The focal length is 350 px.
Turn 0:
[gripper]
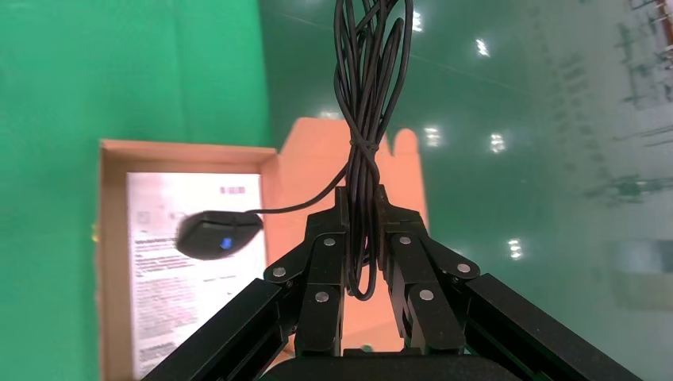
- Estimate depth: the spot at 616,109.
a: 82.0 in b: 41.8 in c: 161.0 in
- b
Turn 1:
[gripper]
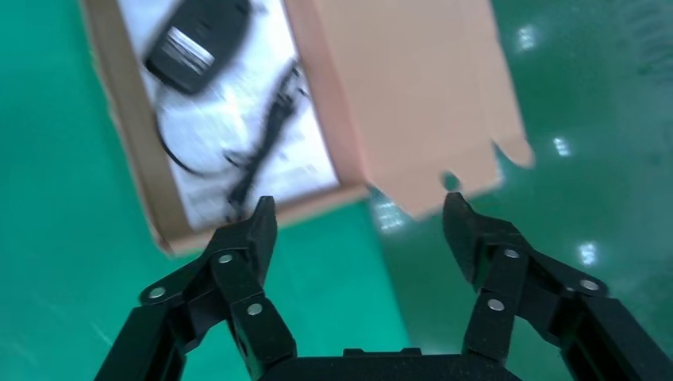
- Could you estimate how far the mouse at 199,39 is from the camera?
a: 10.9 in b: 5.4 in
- a
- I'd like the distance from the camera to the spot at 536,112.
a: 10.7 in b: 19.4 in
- b
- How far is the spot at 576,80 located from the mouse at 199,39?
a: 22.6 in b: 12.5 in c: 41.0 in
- a
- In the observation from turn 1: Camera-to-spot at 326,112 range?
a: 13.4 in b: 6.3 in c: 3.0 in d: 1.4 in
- a
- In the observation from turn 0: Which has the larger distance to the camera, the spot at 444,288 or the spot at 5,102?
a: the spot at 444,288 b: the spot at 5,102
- b
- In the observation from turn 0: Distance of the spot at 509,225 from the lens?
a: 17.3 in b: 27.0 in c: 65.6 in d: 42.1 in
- b
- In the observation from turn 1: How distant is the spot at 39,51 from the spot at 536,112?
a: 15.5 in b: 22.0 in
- b
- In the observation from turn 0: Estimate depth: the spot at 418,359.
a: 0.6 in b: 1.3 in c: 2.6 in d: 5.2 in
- c
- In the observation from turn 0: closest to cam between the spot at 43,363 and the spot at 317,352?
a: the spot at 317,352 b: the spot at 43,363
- a
